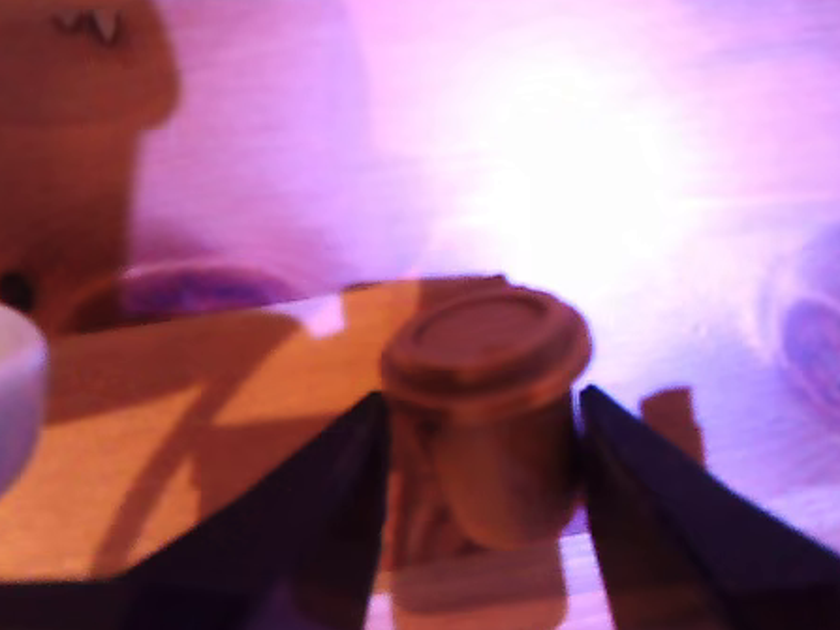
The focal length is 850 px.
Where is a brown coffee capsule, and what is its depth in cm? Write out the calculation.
Location: (485, 365)
Endpoints: (485, 292), (485, 544)
Size in the image = 544 - 292 = 252 px
Physical size ~ 3.6 cm
Depth = focal length * physical size / size in the image = 850 * 3.6 / 252 = 12.1 cm
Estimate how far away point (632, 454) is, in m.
0.102
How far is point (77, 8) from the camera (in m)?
0.123
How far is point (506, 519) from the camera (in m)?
0.120
